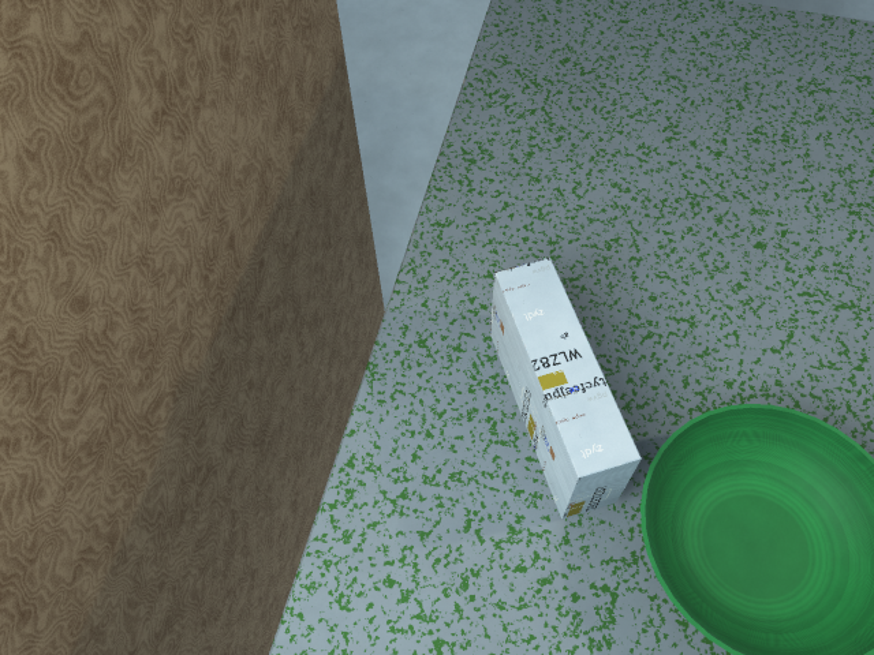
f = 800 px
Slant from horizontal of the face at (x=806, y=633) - 39 degrees
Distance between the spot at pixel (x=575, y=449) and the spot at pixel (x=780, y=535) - 0.177 metres
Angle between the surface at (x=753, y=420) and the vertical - 26 degrees
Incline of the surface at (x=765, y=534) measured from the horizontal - 0 degrees
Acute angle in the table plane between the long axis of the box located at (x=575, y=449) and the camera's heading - 15 degrees
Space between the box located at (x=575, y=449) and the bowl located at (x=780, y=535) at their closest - 0.010 metres
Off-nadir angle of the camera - 30 degrees
